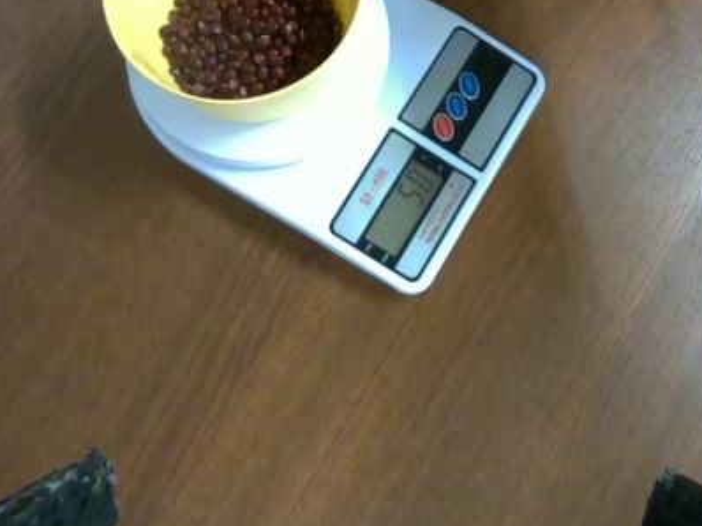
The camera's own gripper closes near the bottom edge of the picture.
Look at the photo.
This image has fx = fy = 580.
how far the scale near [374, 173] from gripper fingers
Around 239 mm, I'd say.
